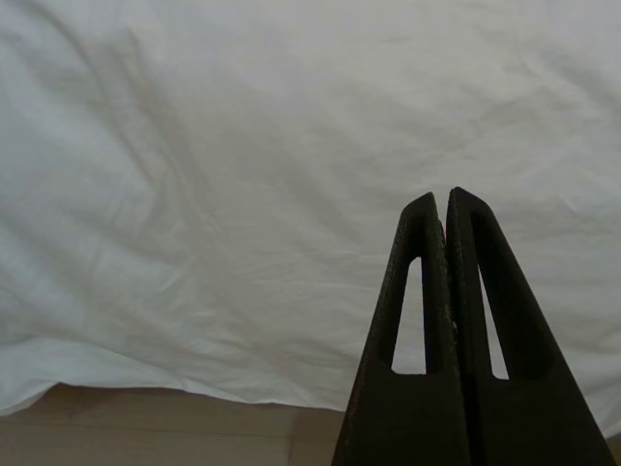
What's the camera's distance to point x=351, y=359 in centimetres? 46.4 centimetres
depth of point x=100, y=409
(in centimetres) 86.5 centimetres
Give the depth of point x=277, y=254 relative to the camera. (in centimetres) 44.0 centimetres
Camera distance of point x=312, y=374 in centimetres? 50.5 centimetres
distance from camera to point x=274, y=442 in centimetres? 79.3 centimetres
What's the camera's distance to point x=382, y=201 in centimetres? 39.5 centimetres
what is distance of point x=323, y=170 to the camera
(in centimetres) 39.6 centimetres
Estimate, in the real 3D scene, the distance from point x=323, y=170 to point x=351, y=359. (in centimetres) 17.0 centimetres
